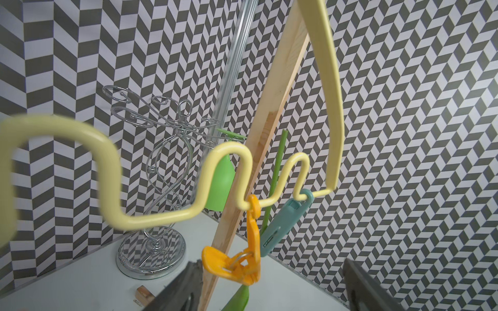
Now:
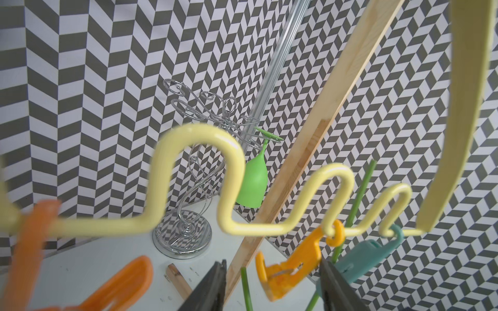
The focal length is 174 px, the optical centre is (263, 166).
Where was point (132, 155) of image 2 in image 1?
[77, 175]
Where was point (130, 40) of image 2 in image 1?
[51, 43]
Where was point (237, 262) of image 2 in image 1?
hidden
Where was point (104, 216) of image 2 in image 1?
[50, 249]
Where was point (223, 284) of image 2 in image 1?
on the gripper
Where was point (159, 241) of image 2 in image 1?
[124, 265]
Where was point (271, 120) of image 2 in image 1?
[236, 120]
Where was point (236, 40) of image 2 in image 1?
[185, 39]
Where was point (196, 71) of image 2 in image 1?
[143, 75]
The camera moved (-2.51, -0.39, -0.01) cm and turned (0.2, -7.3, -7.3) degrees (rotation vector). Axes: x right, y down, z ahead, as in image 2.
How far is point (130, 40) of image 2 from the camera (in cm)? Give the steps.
Same point in image 1: (51, 43)
Lens distortion: small, but non-square pixels can throw off triangulation
Depth by eye ≈ 26.2 cm
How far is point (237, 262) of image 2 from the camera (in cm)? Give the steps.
Same point in image 1: hidden, so can't triangulate
Depth by eye ≈ 27.3 cm
